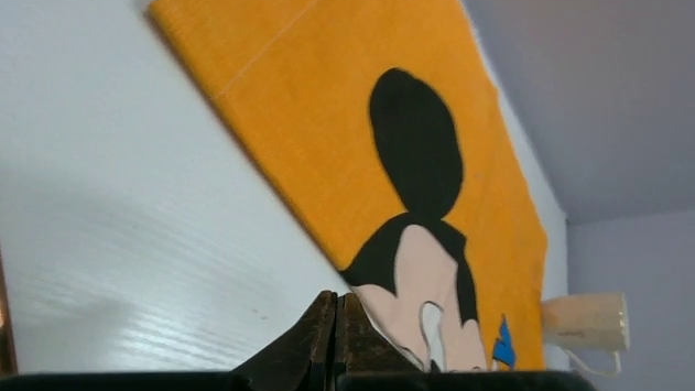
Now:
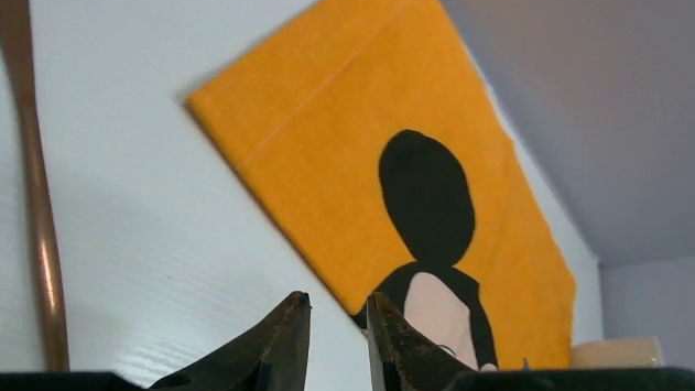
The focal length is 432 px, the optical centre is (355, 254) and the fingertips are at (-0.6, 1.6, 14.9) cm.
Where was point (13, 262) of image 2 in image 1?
out of view
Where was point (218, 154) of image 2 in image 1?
[189, 80]
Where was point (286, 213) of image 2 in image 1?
[270, 154]
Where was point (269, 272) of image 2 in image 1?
[251, 222]
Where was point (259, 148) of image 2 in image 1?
[238, 76]
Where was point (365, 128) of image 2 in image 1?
[353, 62]
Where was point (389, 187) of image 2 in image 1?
[379, 131]
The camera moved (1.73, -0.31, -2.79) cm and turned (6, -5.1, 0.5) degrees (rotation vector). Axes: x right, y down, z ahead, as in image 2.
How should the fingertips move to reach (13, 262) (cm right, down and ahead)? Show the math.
Same point in image 1: out of view, so can't triangulate
Estimated depth: about 15.9 cm
Right of the camera: about -12.8 cm
Down from the camera: about 0.3 cm
From the fingertips = (right, down, depth) - fingertips = (-12.8, 0.3, 15.9) - (-0.6, 1.6, 14.9) = (-12.2, -1.3, 1.0) cm
Would closing now pinch that exact spot? no
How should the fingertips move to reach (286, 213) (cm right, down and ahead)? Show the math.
Same point in image 1: (270, 154)
Lens distortion: small
Corrected for the turn = (270, 154) rotated by (-6, 5.1, -0.5) degrees = (310, 202)
Parallax in x = 310 - 286 = 24 px
Pixels from centre = 310 - 355 = -45 px
Depth = (focal length * move right - pixels from centre * move ahead) / parallax = (432 * 1.73 - (-45) * (-2.79)) / 24 = (747.36 - 125.55) / 24 = 621.81 / 24 = 25.9 cm
Right of the camera = (x - centre x) * depth / focal length = (286 - 355) * 25.9 / 432 = -4.1 cm
Down from the camera = (y - centre y) * depth / focal length = (213 - 254) * 25.9 / 432 = -2.5 cm
From the fingertips = (right, down, depth) - fingertips = (-4.1, -2.5, 25.9) - (-0.6, 1.6, 14.9) = (-3.5, -4.1, 11.0) cm
Would closing now pinch that exact spot? no
